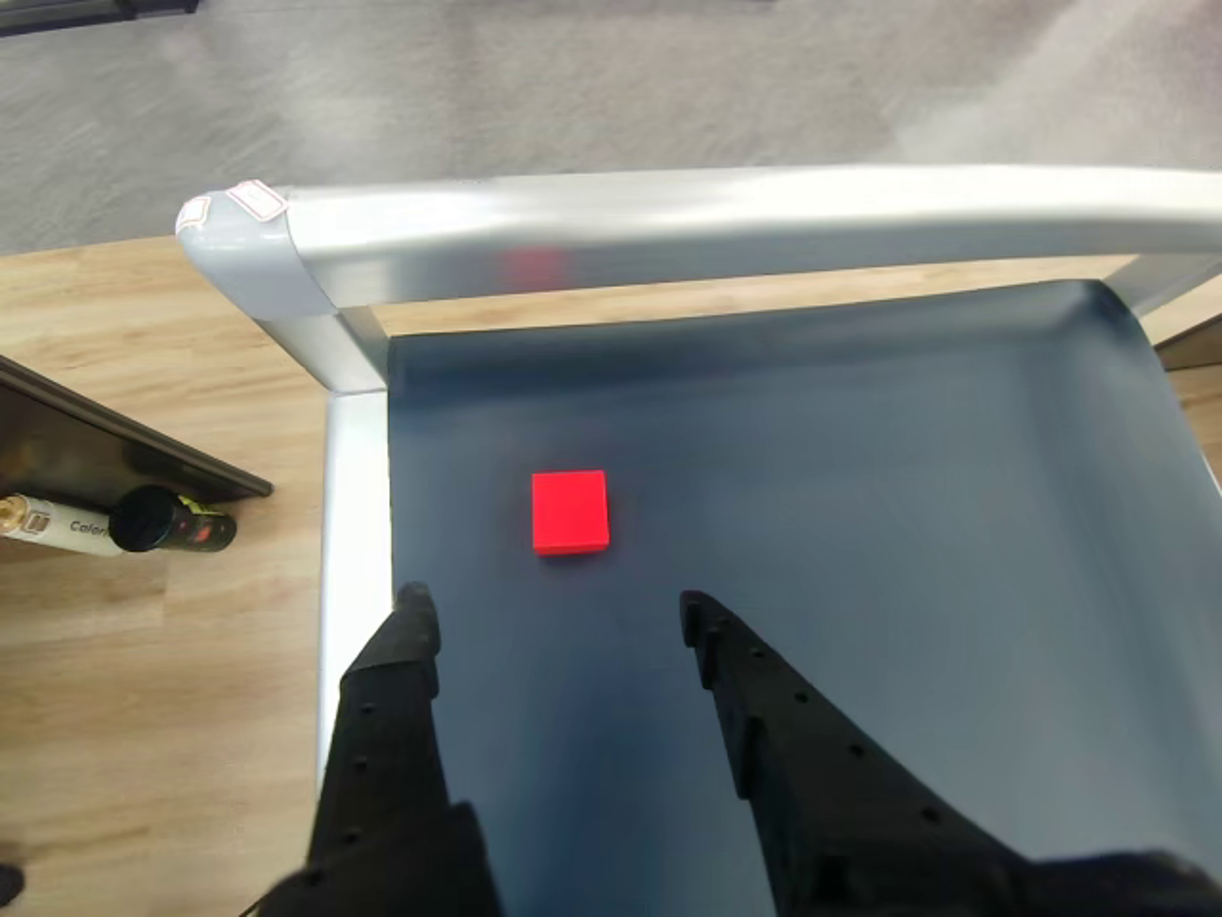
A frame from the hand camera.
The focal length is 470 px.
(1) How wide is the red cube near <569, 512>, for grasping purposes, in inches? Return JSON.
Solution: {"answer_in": 1.2}
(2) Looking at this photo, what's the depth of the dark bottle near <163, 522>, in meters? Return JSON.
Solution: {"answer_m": 0.763}
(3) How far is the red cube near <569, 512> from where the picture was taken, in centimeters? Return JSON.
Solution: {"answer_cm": 18.9}
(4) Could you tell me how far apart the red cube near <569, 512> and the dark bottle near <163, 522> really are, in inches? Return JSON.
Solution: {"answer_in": 35.7}
